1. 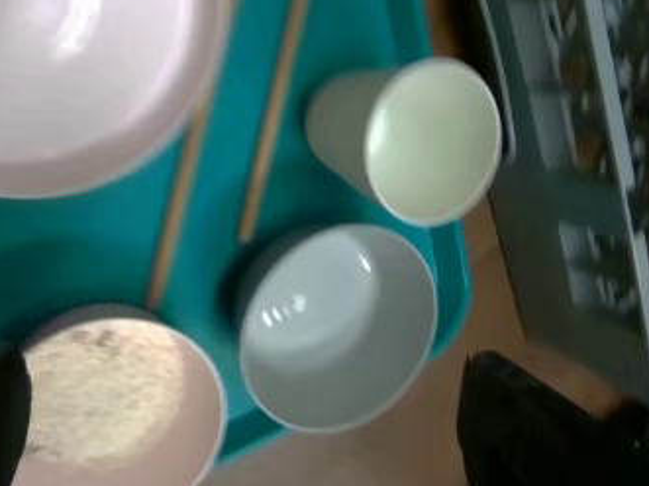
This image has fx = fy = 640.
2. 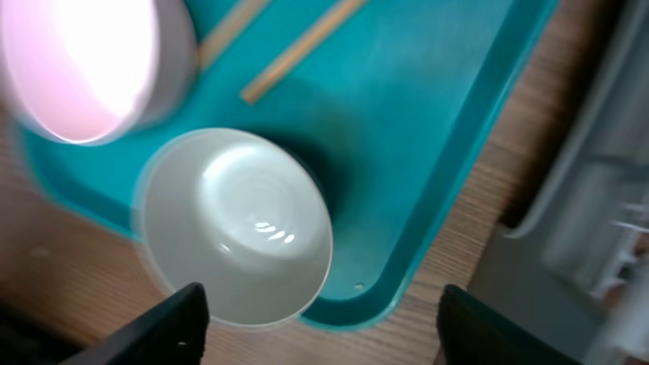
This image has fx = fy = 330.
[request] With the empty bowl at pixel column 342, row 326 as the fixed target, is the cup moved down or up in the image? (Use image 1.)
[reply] down
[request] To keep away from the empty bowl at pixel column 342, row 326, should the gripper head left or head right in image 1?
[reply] left
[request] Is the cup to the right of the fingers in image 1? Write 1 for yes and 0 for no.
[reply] 1
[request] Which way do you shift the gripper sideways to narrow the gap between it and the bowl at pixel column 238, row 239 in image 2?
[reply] left
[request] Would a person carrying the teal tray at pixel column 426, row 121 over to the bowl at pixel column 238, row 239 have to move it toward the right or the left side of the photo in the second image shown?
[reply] left
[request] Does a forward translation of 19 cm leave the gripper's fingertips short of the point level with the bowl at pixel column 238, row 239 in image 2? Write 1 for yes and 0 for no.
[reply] 0
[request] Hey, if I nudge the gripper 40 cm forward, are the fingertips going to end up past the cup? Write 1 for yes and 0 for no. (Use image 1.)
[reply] 1
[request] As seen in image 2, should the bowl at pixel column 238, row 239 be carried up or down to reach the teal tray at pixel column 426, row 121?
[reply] up
